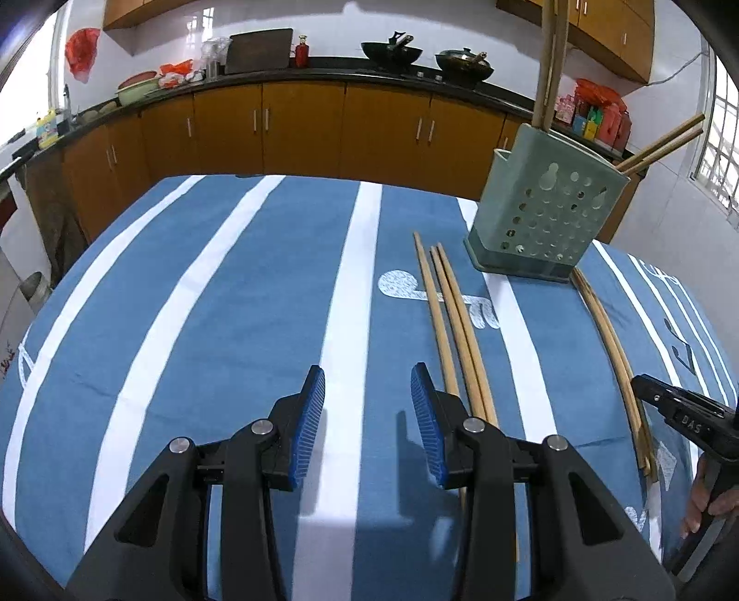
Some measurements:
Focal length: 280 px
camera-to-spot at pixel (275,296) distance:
20.4 centimeters
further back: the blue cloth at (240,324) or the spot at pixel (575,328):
The spot at pixel (575,328)
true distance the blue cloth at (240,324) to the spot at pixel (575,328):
28.9 centimeters
